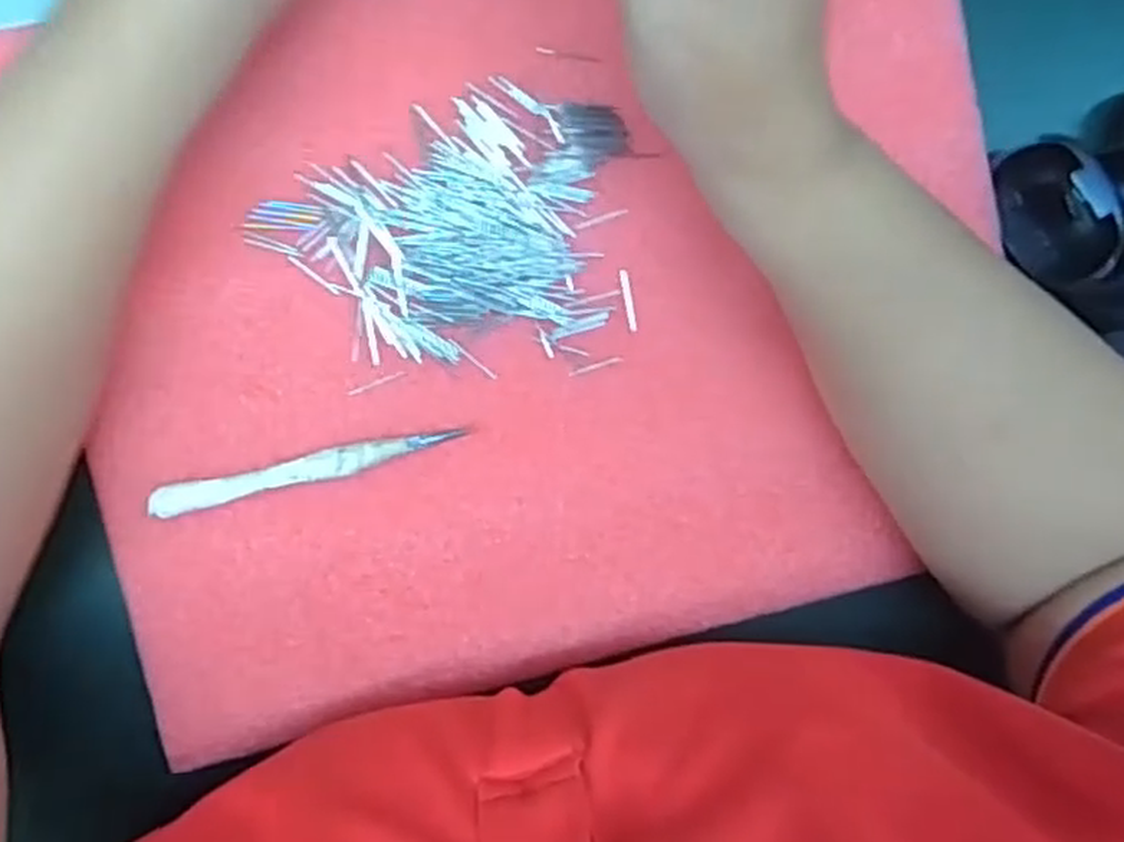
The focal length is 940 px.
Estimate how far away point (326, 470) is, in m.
0.327
